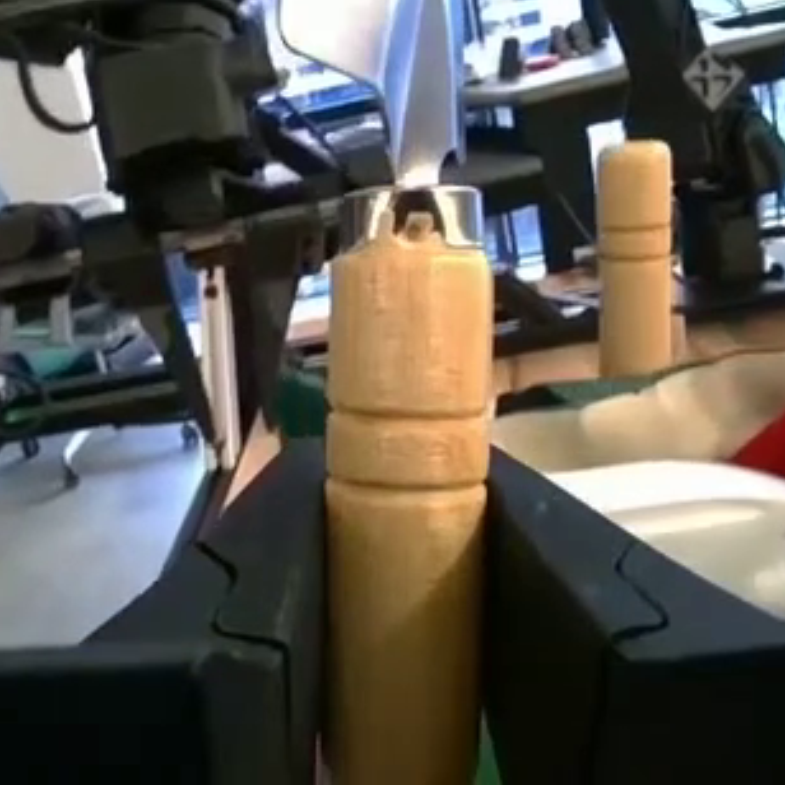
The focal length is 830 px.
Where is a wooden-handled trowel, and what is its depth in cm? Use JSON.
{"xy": [403, 378], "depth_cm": 8.4}
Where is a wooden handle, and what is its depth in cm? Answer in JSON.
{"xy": [633, 251], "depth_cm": 20.2}
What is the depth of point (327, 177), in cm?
32.1
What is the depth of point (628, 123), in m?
0.577
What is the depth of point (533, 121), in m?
1.019
